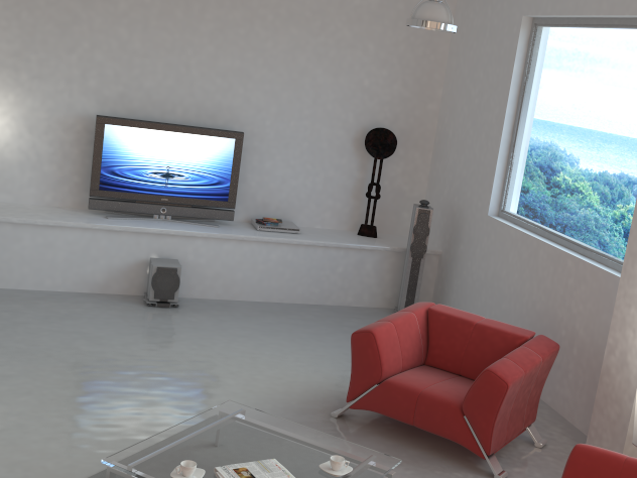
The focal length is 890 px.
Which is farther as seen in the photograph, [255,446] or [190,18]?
[190,18]

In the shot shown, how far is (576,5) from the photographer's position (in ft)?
22.8

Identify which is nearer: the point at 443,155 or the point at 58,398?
the point at 58,398

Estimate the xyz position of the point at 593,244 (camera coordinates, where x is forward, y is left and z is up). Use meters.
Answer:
(6.70, -2.10, -0.04)

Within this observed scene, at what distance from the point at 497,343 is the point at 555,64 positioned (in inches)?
105

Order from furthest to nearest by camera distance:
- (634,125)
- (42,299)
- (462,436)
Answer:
(42,299) > (634,125) > (462,436)

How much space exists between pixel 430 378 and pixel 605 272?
4.95ft

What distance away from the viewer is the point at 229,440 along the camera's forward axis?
4908mm

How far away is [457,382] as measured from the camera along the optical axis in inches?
237

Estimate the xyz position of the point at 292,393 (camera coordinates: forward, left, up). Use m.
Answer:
(6.47, 0.18, -1.12)

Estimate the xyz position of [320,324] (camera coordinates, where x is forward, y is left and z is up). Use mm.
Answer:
(8229, -17, -782)

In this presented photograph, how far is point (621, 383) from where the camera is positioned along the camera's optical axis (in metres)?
5.71

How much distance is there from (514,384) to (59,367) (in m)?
3.17

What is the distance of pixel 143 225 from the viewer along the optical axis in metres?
8.29

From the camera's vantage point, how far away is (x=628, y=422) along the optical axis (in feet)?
18.4

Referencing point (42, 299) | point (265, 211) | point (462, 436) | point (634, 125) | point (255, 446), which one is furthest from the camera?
point (265, 211)

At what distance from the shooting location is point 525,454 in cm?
593

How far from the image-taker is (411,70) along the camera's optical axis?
9192 millimetres

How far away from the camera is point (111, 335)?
7.21 meters

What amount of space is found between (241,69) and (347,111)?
1.16m

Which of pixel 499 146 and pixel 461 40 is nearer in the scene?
pixel 499 146

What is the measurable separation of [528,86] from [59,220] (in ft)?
14.1

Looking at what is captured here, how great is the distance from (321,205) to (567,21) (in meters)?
3.21
